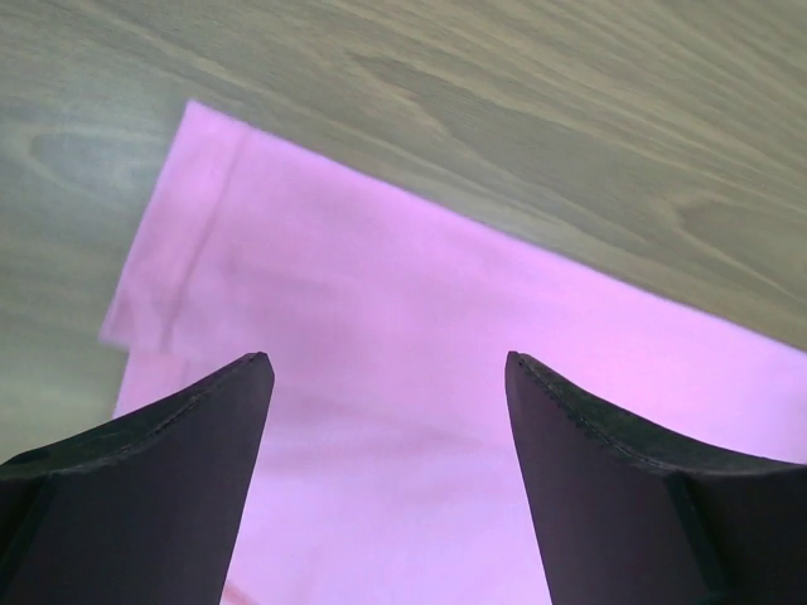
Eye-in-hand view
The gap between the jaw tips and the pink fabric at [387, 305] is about 85 millimetres.
